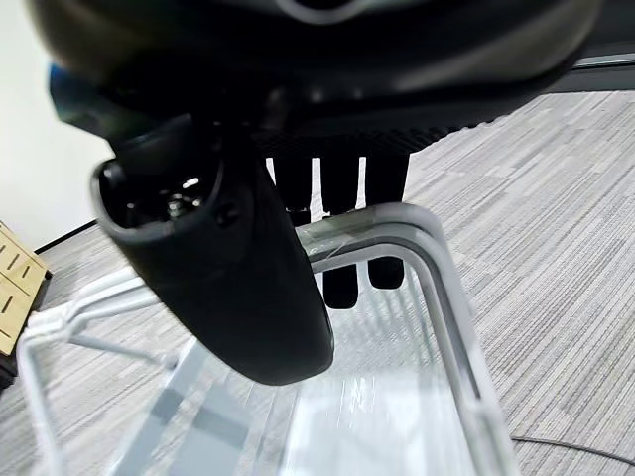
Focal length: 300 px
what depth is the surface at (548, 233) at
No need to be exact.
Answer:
Estimated at 0.90 m.
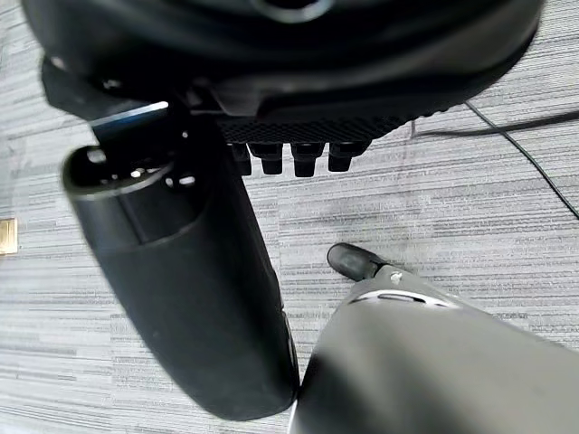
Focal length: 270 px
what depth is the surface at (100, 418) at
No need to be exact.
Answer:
Estimated at 0.74 m.
